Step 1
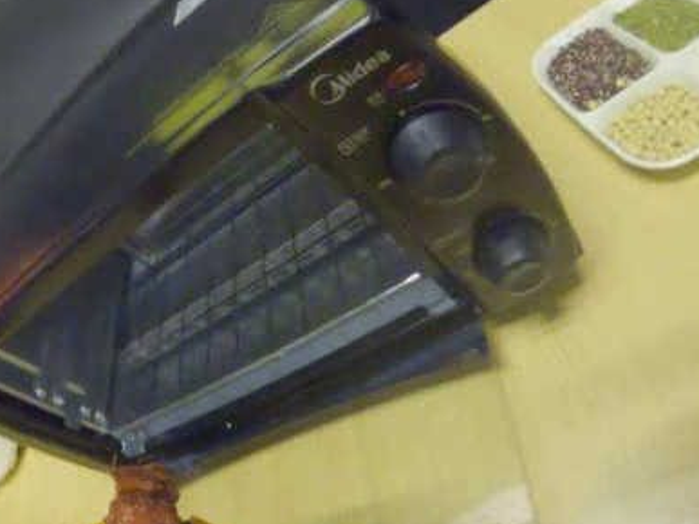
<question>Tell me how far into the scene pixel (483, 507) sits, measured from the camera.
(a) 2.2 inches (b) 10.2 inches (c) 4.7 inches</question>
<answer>(b)</answer>
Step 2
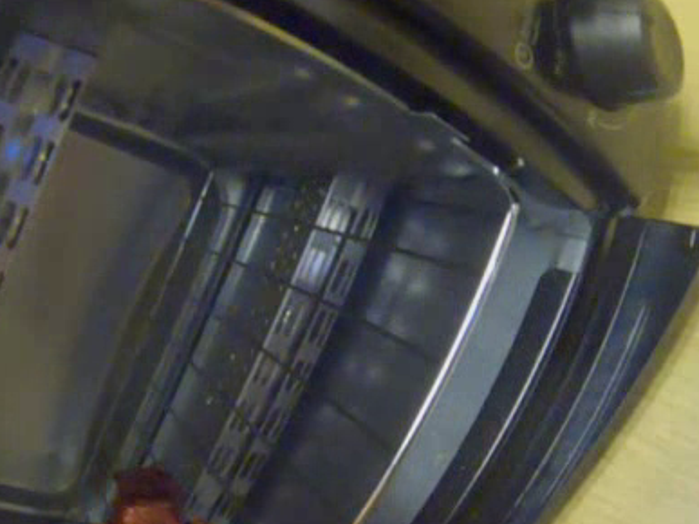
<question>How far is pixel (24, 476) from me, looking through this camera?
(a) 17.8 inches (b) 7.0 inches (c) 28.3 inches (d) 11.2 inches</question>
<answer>(d)</answer>
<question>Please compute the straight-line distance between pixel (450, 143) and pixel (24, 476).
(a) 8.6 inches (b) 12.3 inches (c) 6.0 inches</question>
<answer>(b)</answer>
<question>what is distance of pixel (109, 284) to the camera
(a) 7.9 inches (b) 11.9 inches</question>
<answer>(b)</answer>
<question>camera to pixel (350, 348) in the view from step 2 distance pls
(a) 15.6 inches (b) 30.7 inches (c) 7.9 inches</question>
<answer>(c)</answer>
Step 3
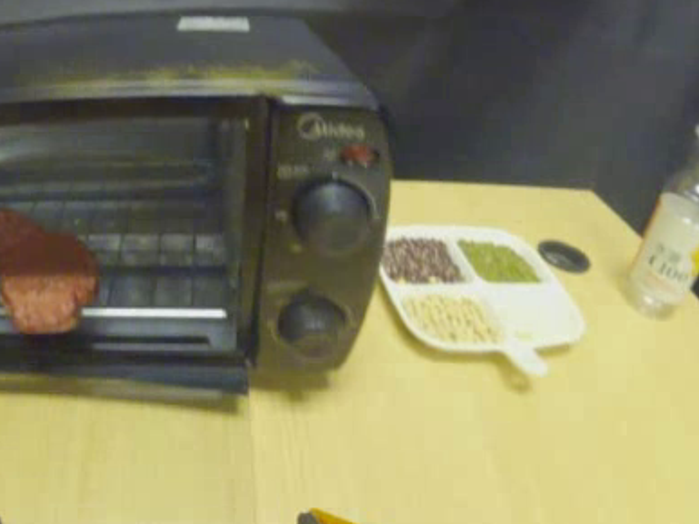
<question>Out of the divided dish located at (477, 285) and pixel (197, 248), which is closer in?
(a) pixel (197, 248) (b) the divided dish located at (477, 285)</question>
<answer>(a)</answer>
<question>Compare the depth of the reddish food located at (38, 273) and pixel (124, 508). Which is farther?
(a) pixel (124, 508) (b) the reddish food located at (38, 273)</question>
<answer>(b)</answer>
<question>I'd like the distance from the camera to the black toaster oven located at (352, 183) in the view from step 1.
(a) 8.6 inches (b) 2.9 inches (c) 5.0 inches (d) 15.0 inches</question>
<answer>(a)</answer>
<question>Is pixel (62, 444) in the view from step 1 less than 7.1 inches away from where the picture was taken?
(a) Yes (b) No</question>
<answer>(b)</answer>
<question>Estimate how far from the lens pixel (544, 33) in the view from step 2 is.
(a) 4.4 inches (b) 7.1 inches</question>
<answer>(a)</answer>
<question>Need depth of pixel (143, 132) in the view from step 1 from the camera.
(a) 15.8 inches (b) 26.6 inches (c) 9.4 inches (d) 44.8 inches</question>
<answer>(c)</answer>
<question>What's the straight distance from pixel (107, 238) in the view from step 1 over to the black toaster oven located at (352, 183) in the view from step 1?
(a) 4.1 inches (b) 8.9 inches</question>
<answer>(a)</answer>
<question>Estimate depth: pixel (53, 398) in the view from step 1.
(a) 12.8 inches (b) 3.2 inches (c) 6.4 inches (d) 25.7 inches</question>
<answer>(a)</answer>
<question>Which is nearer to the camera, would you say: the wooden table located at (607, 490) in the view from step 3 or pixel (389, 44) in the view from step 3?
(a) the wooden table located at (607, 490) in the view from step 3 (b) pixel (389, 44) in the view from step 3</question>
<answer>(a)</answer>
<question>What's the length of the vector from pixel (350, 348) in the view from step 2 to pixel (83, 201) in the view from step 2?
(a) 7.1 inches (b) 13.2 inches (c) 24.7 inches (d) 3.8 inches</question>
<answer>(a)</answer>
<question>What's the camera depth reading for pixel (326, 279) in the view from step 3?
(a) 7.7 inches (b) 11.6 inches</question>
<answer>(b)</answer>
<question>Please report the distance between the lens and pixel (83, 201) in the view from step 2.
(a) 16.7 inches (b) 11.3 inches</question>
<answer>(b)</answer>
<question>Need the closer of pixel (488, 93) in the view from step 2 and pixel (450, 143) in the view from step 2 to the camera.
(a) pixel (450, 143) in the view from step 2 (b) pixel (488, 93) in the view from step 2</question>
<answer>(b)</answer>
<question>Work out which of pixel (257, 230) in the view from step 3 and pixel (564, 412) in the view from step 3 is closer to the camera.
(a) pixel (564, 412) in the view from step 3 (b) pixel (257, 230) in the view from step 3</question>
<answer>(b)</answer>
